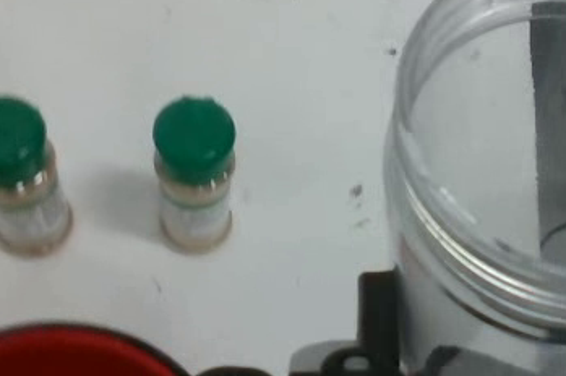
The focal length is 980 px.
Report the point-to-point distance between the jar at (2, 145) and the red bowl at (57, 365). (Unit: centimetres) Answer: 10.0 cm
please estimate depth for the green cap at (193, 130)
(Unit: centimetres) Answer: 43.4 cm
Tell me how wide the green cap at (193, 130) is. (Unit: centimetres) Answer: 3.4 cm
